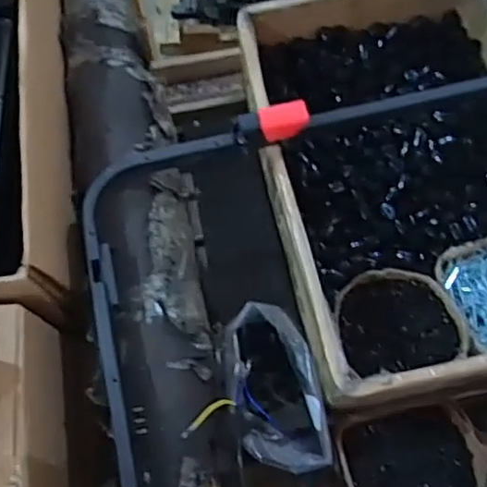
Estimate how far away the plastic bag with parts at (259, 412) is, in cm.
78.0
